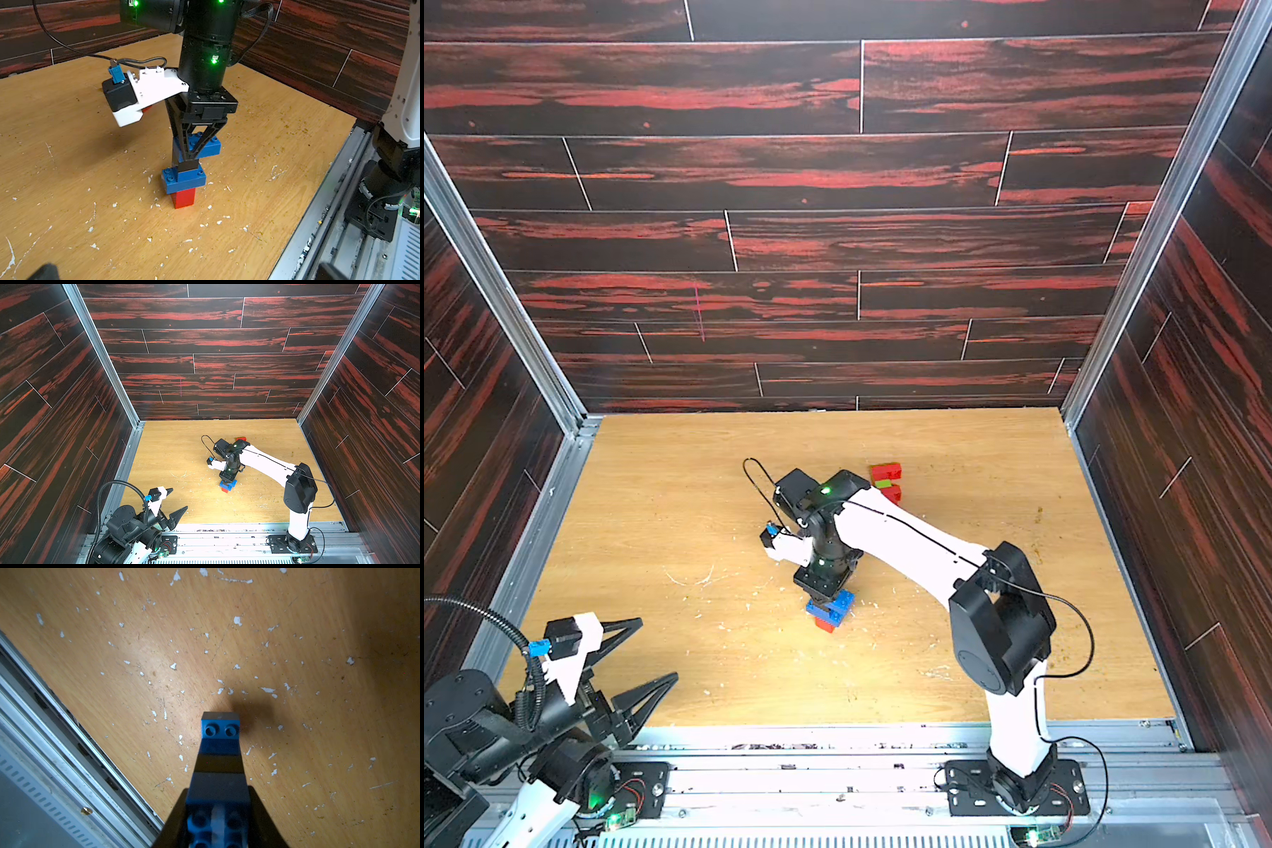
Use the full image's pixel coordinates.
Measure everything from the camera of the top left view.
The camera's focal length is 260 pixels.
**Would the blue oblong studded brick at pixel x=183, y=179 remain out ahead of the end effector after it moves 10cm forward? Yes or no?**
yes

